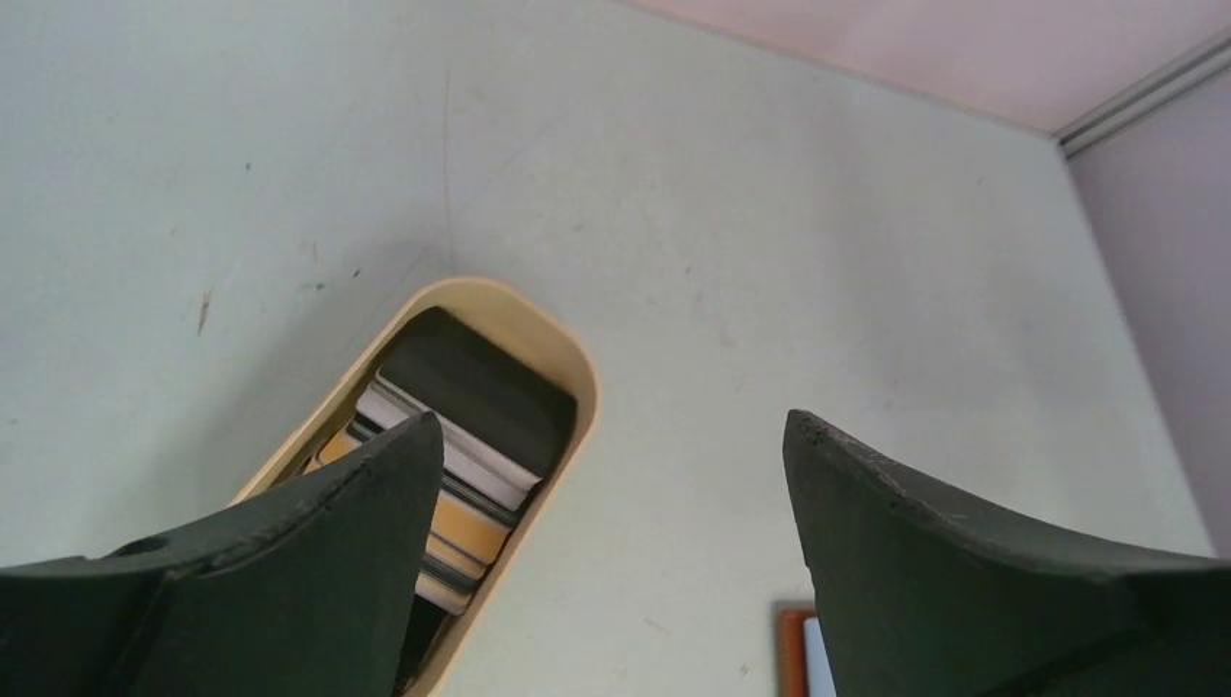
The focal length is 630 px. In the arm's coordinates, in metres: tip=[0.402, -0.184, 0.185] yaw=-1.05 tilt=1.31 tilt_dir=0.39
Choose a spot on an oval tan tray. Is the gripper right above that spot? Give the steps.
Oval tan tray: pixel (485, 304)
Spot straight below the gripper: (473, 511)
Error right in the image ≈ -0.004 m
Error up in the image ≈ 0.098 m
Image right, in the arm's axes = (cos(yaw), sin(yaw)) = (cos(-1.05), sin(-1.05)) = (0.498, -0.867)
Image up, in the arm's axes = (-sin(yaw), cos(yaw)) = (0.867, 0.498)
Move = error right × image right + error up × image up = -0.004 × (0.498, -0.867) + 0.098 × (0.867, 0.498) = (0.083, 0.052) m
New position = tip + move = (0.402, -0.184) + (0.083, 0.052) = (0.485, -0.132) m
Length of the move = √(0.083² + 0.052²) = 0.098 m
Lined up (within 0.02 m)? 0.098 ≥ 0.02, so no
